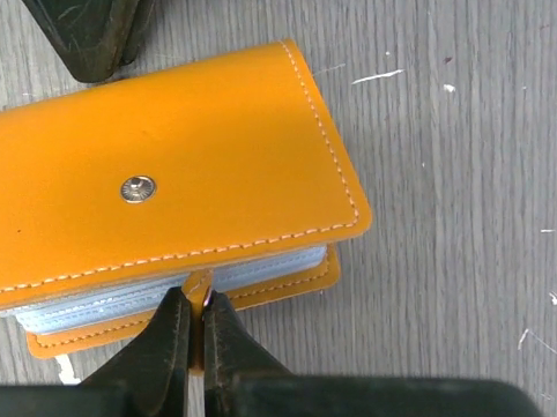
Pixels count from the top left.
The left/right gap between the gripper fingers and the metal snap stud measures 0.5 inches to the left.
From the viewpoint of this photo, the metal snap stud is 4.7 inches away.
